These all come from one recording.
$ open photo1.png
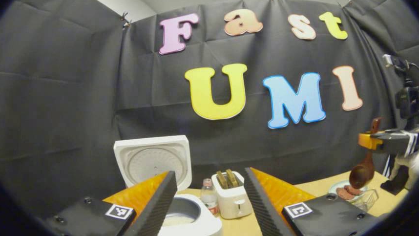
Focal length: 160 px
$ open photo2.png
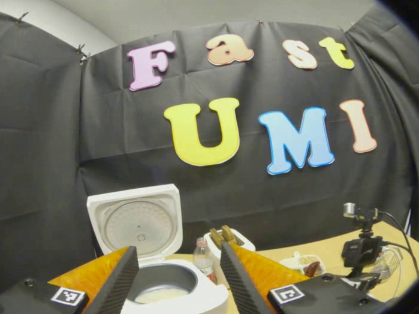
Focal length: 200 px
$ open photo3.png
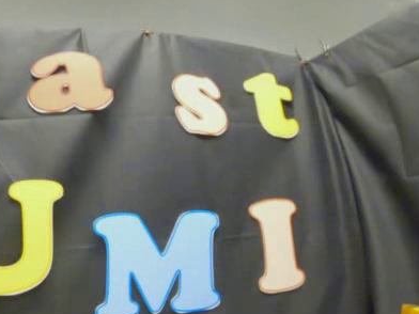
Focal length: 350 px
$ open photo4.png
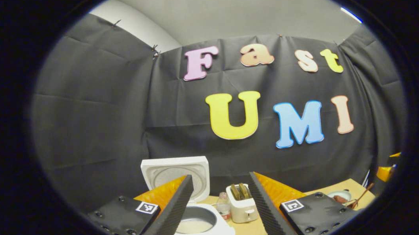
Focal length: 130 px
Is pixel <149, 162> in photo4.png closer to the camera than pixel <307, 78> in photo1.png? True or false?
true
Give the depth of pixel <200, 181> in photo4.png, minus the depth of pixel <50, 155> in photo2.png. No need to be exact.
-22 cm
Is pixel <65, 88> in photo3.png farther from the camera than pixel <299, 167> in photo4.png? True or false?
true
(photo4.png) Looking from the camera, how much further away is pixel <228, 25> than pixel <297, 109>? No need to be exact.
79 cm
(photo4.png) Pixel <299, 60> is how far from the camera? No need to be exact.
69 cm
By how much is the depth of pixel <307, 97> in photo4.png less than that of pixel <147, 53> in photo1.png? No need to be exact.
28 cm
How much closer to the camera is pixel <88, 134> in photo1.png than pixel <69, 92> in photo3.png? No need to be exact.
23 cm
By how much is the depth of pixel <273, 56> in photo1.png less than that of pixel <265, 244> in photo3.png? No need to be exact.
24 cm
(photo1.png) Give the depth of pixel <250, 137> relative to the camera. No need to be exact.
84 cm
